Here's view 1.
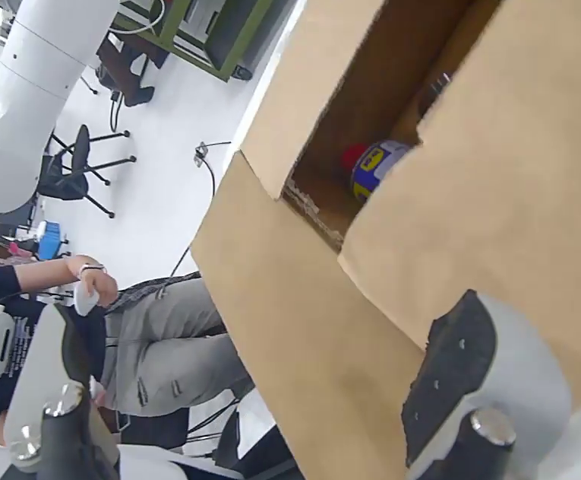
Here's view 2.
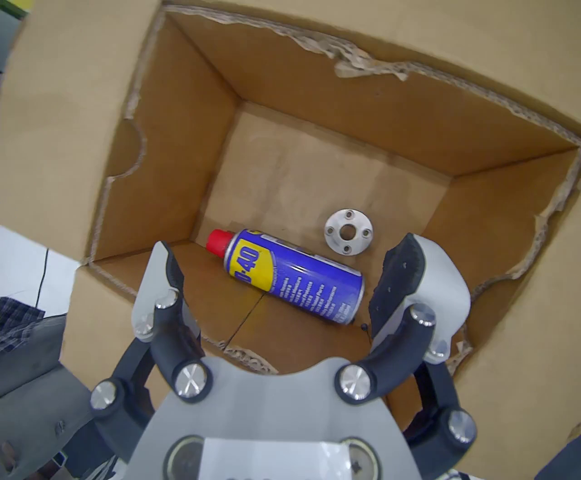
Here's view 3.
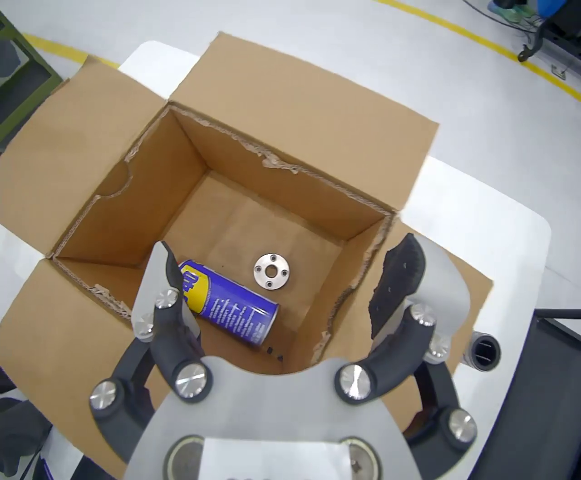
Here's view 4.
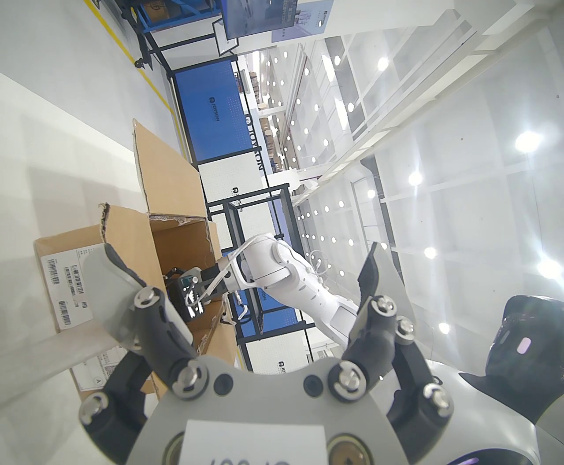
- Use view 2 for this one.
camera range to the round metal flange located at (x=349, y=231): 0.274 m
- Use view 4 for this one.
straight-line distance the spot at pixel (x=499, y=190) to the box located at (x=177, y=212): 4.652 m
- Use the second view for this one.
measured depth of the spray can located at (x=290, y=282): 0.242 m
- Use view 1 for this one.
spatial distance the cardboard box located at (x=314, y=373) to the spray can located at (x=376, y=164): 0.200 m
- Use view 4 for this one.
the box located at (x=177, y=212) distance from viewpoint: 0.352 m
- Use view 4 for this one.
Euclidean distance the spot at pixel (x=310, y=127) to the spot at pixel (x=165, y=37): 4.702 m
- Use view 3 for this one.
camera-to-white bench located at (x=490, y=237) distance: 0.381 m
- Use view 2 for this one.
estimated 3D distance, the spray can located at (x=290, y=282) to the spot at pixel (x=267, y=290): 0.036 m
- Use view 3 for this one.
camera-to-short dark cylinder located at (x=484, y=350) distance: 0.290 m
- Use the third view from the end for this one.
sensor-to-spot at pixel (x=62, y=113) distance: 0.168 m
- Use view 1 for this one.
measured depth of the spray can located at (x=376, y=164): 0.346 m
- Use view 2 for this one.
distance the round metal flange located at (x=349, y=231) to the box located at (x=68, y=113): 0.300 m
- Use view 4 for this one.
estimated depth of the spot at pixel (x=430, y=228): 4.440 m
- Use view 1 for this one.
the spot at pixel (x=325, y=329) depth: 0.238 m
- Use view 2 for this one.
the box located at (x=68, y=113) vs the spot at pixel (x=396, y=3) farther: the box located at (x=68, y=113)
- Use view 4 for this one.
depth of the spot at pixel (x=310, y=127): 6.460 m
